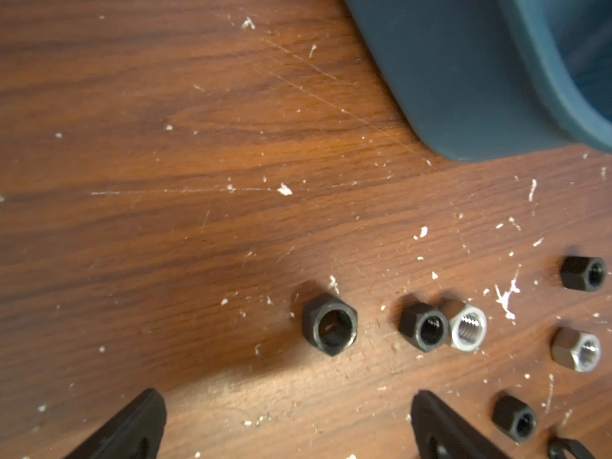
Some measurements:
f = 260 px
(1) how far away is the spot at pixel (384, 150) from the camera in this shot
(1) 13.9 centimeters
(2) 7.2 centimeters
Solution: 1
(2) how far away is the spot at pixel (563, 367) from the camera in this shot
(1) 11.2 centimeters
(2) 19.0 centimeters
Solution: 2
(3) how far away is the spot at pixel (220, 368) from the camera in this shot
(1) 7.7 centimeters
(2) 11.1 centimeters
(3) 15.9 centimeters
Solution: 2
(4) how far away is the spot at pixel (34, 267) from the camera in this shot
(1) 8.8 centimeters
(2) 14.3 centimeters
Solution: 1
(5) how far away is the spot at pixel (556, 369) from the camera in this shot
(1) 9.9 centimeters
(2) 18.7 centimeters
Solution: 2
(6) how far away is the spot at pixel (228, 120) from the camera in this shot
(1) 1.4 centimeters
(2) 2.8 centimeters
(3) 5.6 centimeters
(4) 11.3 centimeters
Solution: 4
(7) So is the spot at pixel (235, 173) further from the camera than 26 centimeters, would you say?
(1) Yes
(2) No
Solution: 2
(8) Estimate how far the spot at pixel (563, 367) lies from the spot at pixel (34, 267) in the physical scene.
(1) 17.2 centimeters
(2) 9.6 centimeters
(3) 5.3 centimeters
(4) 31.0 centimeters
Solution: 4
